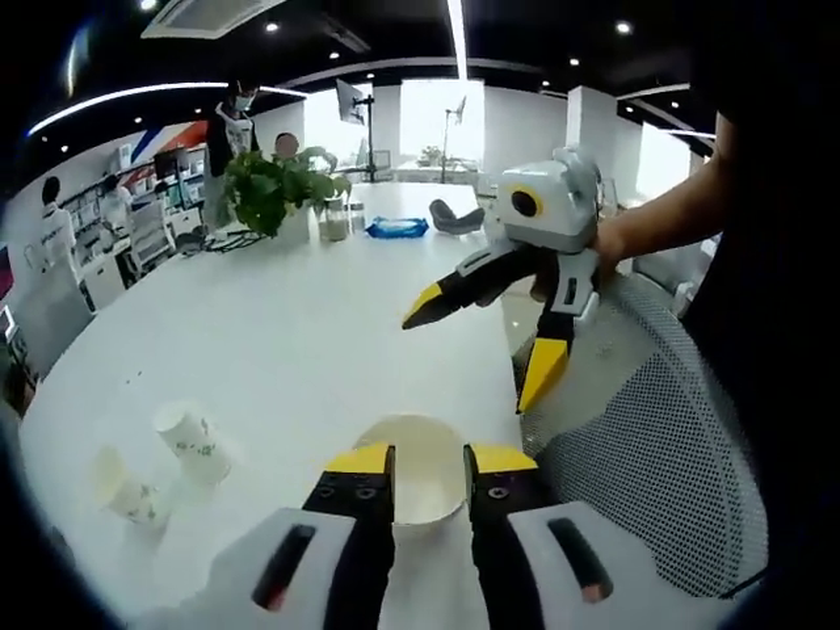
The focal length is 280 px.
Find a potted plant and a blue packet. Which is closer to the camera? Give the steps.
Potted plant: at (264, 189), depth ≈ 55.2 cm
Blue packet: at (383, 229), depth ≈ 76.2 cm
Compare the depths: 55.2 < 76.2
Closer: potted plant
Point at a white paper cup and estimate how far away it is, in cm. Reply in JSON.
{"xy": [429, 478], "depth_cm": 14.0}
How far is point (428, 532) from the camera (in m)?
0.180
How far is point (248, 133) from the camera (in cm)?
109.9
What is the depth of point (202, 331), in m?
0.389
